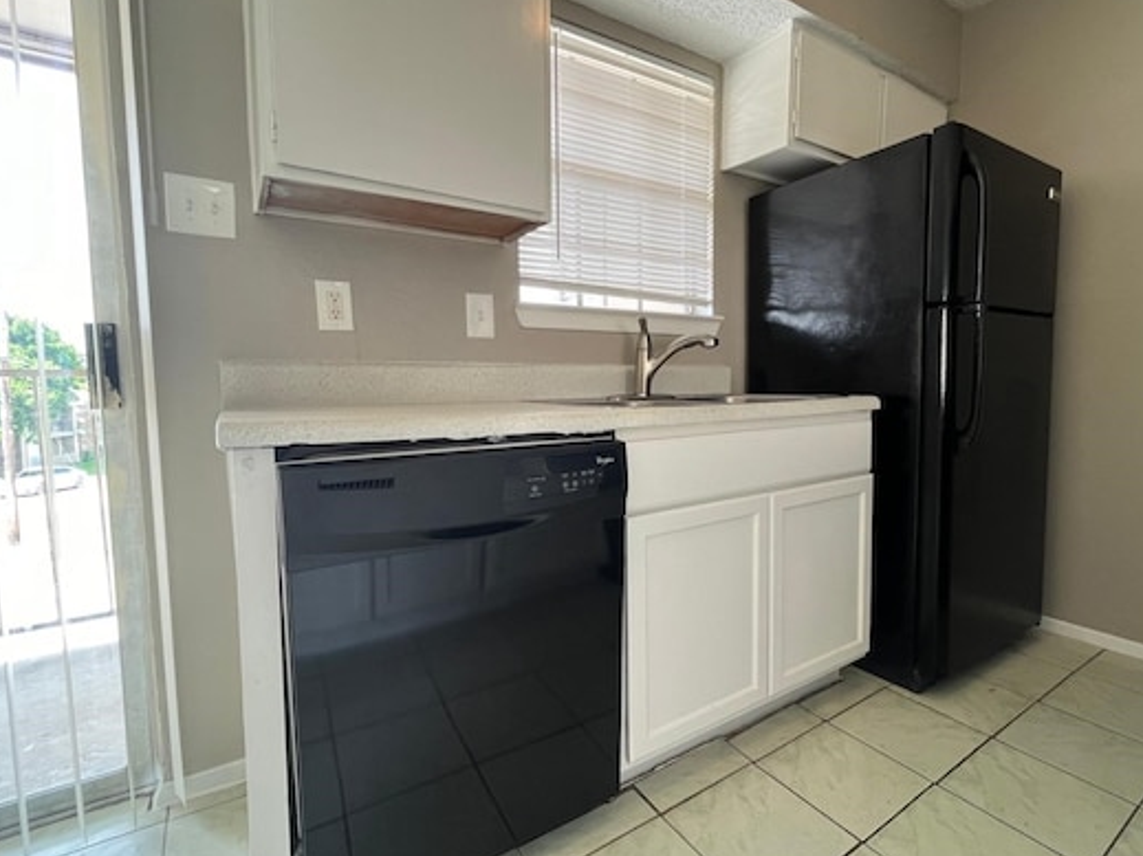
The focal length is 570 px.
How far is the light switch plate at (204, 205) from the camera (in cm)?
125.8
